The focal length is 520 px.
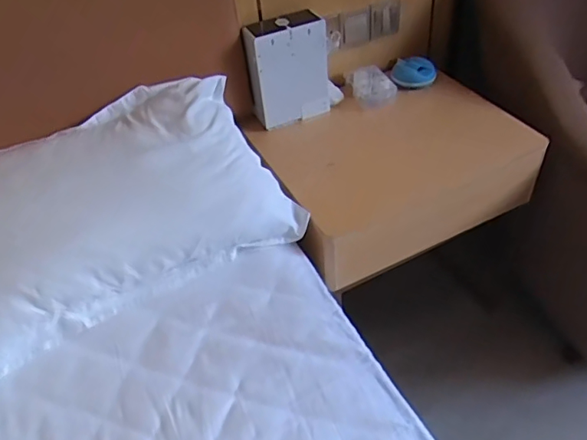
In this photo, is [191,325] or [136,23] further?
[136,23]

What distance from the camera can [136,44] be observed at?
123.9 centimetres

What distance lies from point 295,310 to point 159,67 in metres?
0.73

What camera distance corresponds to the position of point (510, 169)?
1.17m

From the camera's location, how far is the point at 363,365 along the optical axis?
2.651 ft

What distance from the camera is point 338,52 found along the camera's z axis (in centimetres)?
133.1

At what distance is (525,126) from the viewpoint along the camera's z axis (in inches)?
46.61

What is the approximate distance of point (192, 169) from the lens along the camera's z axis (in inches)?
36.93

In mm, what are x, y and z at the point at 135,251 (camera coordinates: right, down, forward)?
(-273, 55, 887)

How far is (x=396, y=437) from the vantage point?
0.72 m

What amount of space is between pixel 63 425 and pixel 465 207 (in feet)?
3.03

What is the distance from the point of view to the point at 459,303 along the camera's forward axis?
1.64m

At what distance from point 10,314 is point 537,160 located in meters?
1.08

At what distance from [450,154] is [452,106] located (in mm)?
124

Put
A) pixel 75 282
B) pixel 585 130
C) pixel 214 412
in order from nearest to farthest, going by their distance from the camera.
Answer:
pixel 214 412, pixel 75 282, pixel 585 130

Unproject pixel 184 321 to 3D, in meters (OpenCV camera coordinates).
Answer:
(-0.188, 0.175, 0.888)

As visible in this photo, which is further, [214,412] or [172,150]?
[172,150]

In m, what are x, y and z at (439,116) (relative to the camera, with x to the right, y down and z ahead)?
(0.353, -0.251, 1.247)

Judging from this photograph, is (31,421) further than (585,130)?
No

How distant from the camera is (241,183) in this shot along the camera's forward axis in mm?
972

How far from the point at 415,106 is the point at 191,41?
1.834 ft

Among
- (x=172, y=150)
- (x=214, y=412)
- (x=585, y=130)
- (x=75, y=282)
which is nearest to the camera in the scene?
(x=214, y=412)

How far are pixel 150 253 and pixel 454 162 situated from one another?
72.6cm
